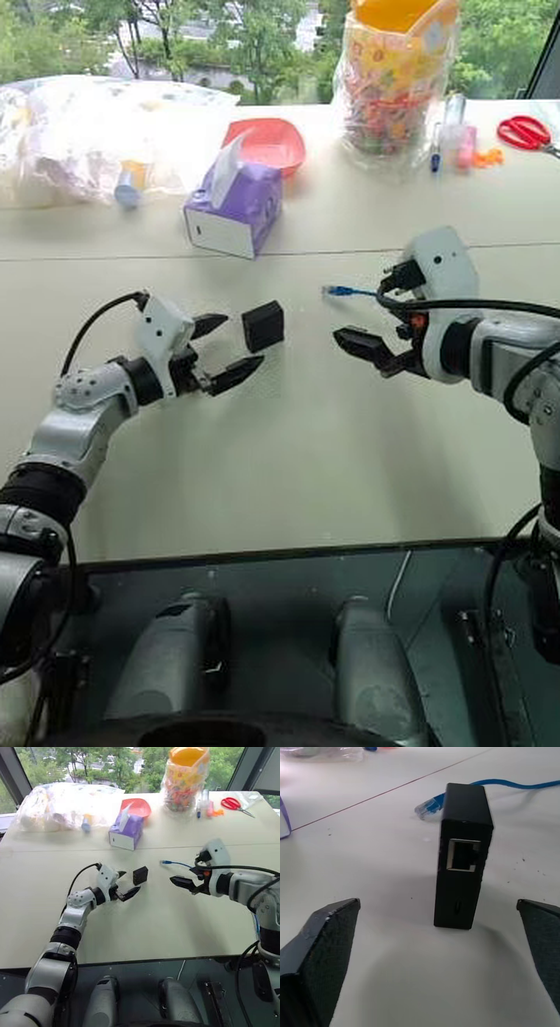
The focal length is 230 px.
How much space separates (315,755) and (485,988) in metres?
0.415

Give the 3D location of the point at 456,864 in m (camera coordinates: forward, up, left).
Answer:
(0.092, 0.009, -0.015)

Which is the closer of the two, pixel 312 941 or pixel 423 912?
pixel 312 941

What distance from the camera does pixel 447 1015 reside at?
0.081 m

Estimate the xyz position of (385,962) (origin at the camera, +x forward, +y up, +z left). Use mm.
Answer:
(97, -32, 15)

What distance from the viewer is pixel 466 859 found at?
0.090m

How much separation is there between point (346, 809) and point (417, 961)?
174mm

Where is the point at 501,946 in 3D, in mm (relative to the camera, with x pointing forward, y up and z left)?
(103, -27, -36)

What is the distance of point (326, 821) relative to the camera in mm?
199

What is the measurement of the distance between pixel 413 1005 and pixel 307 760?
1.319ft

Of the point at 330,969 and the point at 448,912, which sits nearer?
the point at 330,969

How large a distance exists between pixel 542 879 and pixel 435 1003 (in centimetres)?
9.5

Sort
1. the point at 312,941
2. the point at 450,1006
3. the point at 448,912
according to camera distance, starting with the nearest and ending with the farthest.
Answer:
1. the point at 312,941
2. the point at 450,1006
3. the point at 448,912

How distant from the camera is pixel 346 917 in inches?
3.29

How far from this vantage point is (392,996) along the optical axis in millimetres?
85

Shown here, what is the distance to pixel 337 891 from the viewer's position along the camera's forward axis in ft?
0.418

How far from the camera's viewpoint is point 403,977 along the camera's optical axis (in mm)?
92

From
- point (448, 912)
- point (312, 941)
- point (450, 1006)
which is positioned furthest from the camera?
point (448, 912)

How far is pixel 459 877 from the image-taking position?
0.095 meters

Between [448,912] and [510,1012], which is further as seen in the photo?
[448,912]

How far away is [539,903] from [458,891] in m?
0.032

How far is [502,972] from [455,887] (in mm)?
40

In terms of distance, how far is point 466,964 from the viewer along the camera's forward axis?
97 mm
